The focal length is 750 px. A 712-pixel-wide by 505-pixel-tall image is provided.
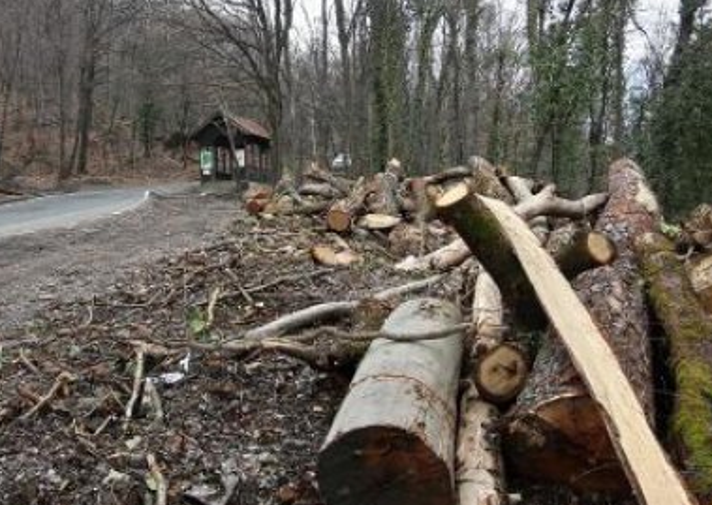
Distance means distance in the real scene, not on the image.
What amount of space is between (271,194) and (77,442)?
874cm

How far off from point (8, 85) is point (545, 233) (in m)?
38.2

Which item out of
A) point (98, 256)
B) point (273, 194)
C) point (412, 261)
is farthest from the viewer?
point (273, 194)

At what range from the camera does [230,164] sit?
41.6 meters

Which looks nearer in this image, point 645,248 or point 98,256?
point 645,248

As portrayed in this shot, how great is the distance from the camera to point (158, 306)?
6.35m

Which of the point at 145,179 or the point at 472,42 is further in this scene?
the point at 145,179

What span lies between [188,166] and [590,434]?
45.1m

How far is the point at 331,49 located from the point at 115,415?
104 ft

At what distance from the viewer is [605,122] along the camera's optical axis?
2022cm

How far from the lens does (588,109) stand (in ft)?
62.7

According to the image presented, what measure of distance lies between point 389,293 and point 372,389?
239 centimetres

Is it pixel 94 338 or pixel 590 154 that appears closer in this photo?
pixel 94 338

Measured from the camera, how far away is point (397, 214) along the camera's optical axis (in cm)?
1009

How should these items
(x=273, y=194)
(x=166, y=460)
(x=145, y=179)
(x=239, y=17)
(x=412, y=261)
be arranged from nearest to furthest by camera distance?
(x=166, y=460) < (x=412, y=261) < (x=273, y=194) < (x=239, y=17) < (x=145, y=179)

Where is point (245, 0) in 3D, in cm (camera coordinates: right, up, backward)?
(-412, 944, -2738)

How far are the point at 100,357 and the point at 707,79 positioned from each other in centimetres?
1568

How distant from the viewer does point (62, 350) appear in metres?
5.38

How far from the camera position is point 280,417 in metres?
4.52

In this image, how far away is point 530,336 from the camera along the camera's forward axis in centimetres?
476

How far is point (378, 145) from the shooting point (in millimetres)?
24578

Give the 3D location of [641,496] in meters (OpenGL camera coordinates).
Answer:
(1.11, -0.93, -2.93)

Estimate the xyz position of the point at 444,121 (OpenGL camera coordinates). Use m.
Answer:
(4.05, 6.05, -33.58)
